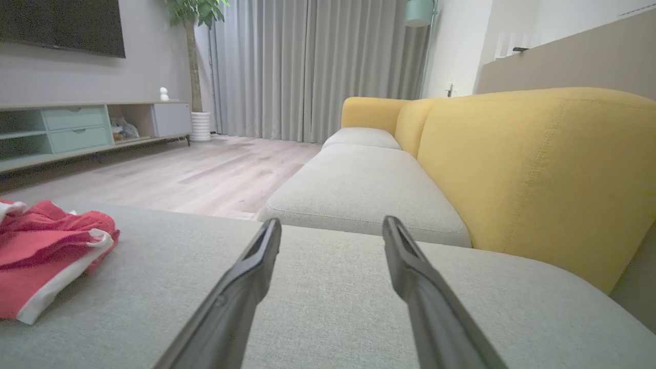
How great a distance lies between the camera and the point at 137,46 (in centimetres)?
235.1

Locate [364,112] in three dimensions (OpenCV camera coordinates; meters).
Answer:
(0.372, -0.976, 2.653)

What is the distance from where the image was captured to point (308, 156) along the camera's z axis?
9.050ft

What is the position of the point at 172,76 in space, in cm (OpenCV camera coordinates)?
(-178.0, -147.8, 283.5)

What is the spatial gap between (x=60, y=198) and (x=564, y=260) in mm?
2194

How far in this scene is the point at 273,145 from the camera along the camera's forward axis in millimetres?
3211

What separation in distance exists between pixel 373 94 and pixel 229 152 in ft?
6.479

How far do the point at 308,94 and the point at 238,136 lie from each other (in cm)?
122.2

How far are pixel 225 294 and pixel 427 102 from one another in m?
1.798

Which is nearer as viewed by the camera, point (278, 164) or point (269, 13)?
point (278, 164)

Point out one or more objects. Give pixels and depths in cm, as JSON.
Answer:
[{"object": "low cabinet", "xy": [77, 128], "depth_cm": 168.6}]

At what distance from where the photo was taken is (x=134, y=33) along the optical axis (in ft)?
7.529

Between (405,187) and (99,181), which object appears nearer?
(405,187)

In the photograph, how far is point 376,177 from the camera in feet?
2.866

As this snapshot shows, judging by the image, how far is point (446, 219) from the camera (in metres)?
0.662

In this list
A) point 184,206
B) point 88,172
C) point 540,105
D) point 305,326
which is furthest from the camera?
point 88,172

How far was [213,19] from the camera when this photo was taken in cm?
273.3

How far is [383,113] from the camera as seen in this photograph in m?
2.591
